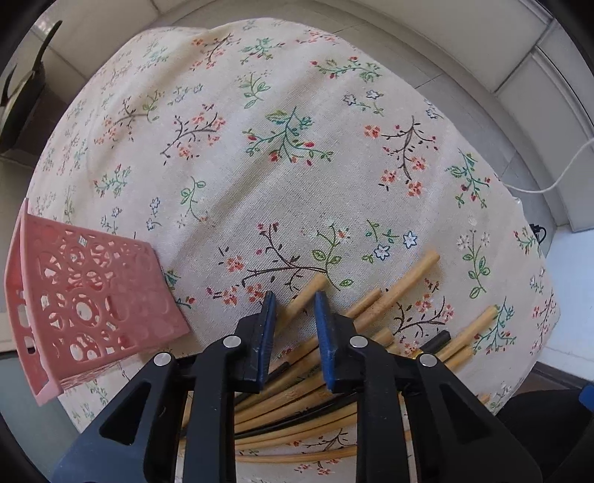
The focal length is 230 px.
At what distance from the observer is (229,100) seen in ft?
0.461

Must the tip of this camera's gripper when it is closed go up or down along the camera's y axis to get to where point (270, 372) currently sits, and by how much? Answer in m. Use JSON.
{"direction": "down", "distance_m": 0.043}

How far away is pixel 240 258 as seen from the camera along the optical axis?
5.05 inches

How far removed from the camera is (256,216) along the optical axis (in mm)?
130

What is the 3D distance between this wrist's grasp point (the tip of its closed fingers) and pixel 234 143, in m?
0.108

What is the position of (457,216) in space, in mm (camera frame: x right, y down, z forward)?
(102, -17, 119)

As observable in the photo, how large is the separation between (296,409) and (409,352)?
7.6cm

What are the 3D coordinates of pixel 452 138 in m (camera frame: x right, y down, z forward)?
(0.111, -0.074, 0.122)

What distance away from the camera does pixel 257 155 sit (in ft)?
0.435

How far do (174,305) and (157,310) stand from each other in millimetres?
17

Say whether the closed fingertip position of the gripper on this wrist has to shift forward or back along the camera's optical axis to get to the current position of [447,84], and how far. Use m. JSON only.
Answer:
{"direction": "forward", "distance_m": 0.227}

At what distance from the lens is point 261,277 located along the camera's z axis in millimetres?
126

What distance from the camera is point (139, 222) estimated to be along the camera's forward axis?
0.452 feet

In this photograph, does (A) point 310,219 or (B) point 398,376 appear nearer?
(B) point 398,376

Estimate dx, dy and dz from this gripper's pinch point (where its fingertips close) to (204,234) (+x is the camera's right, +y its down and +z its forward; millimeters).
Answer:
(-56, -40, 1)

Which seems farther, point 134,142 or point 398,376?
point 134,142

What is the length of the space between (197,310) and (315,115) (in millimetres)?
144

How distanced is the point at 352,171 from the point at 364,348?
96 mm

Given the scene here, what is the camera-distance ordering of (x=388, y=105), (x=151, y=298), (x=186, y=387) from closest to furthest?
(x=186, y=387)
(x=151, y=298)
(x=388, y=105)

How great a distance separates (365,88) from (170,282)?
7.42 inches

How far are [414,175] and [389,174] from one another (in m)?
0.017

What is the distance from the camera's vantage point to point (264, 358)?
7.6cm

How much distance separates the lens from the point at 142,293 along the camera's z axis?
0.100 metres

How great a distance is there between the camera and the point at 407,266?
0.120m

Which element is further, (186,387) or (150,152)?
(150,152)

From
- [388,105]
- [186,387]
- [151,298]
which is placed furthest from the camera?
[388,105]

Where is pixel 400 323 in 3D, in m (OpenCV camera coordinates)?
(0.060, 0.047, 0.118)
